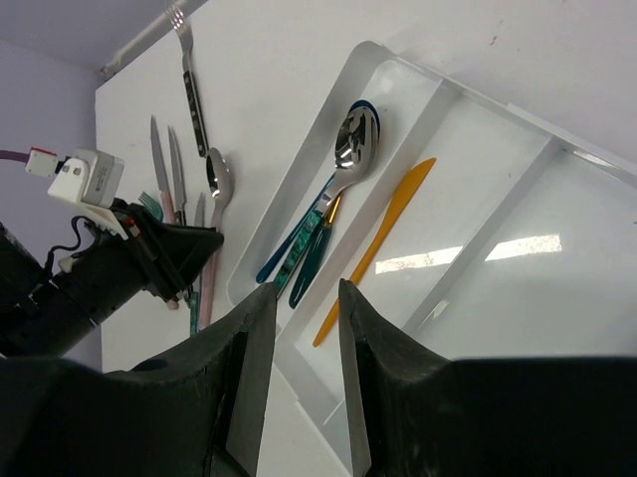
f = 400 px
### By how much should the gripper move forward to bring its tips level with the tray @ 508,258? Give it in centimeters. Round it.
7

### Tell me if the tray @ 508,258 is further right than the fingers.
yes

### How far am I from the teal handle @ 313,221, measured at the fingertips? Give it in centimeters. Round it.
20

